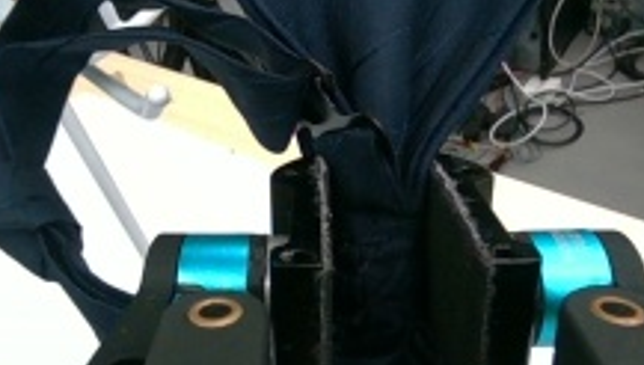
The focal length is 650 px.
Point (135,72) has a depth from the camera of 60.6 centimetres.
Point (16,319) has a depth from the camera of 37.4 centimetres.
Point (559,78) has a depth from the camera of 146.8 centimetres.
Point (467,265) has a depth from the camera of 8.3 centimetres.
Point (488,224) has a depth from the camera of 8.5 centimetres.
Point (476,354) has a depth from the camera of 8.0 centimetres.
